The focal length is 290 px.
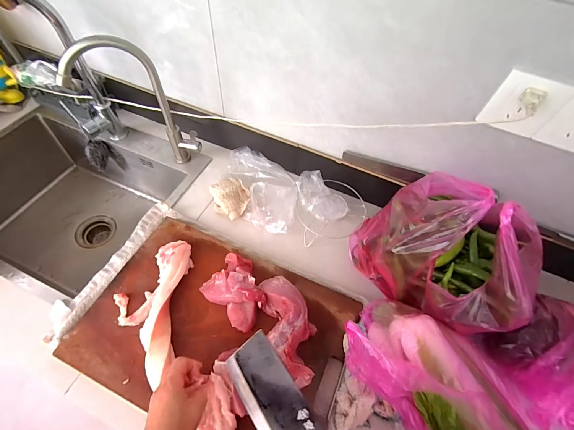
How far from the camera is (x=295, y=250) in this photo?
635 mm

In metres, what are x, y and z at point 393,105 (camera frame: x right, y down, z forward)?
(0.189, -0.194, 0.514)

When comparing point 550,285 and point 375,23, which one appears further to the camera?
point 550,285

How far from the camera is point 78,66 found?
0.629 metres

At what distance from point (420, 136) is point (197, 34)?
1.561 ft

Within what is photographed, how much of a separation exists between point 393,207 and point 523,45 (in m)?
0.289

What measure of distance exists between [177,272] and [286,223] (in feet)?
0.788

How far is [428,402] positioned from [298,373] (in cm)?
19.1

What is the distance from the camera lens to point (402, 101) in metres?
0.502

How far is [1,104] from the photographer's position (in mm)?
794

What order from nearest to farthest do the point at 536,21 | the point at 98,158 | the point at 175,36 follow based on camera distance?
the point at 536,21
the point at 175,36
the point at 98,158

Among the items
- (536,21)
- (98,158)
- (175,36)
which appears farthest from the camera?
(98,158)

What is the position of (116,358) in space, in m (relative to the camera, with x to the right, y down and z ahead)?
(-0.279, 0.234, 0.474)

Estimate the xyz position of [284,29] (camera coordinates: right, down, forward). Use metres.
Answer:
(-0.004, -0.316, 0.495)

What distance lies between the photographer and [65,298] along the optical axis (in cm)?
54.2

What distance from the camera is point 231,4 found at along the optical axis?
494 millimetres

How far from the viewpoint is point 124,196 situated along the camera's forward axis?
2.957ft

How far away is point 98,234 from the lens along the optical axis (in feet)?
2.878

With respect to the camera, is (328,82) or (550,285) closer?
(328,82)

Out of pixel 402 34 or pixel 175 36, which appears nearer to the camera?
pixel 402 34

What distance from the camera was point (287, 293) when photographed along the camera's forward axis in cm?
52.1

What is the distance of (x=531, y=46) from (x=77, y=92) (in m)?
0.929

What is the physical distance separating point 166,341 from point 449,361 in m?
0.422
